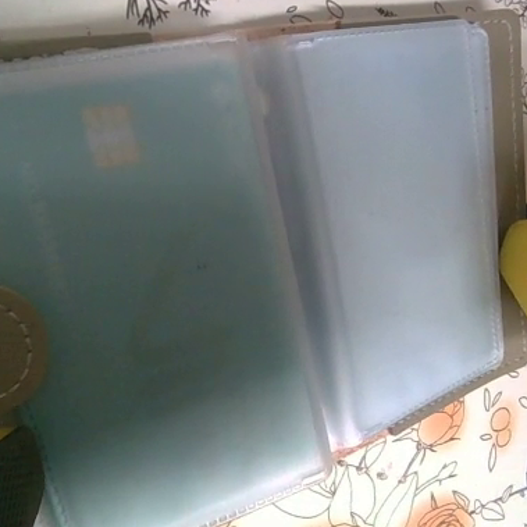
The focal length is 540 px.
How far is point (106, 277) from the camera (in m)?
0.094
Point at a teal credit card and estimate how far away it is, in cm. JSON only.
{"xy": [113, 199], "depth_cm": 9.3}
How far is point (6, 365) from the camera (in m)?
0.082
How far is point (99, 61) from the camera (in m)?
0.091
